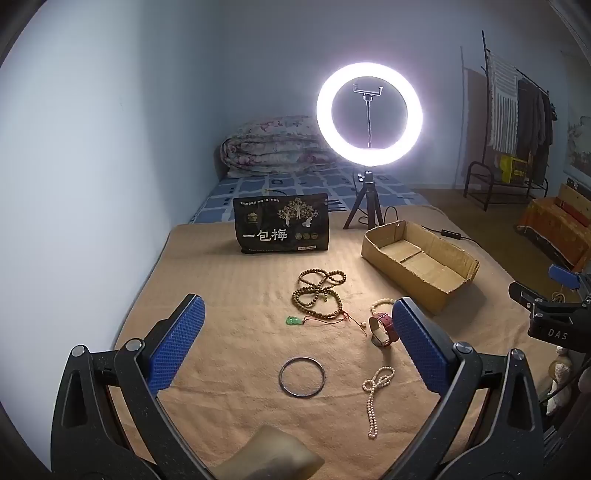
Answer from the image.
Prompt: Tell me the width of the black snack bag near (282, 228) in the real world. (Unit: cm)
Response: I'd put it at 14.4 centimetres.

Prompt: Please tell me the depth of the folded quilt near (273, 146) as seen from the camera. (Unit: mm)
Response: Roughly 1212 millimetres.

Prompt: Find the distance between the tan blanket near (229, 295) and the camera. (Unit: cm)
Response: 45.2 centimetres or so.

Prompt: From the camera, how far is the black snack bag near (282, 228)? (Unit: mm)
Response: Depth: 566 millimetres.

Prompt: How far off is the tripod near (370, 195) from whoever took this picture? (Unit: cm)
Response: About 56.8 centimetres from the camera.

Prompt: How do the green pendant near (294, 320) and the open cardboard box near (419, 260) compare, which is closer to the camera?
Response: That would be the green pendant.

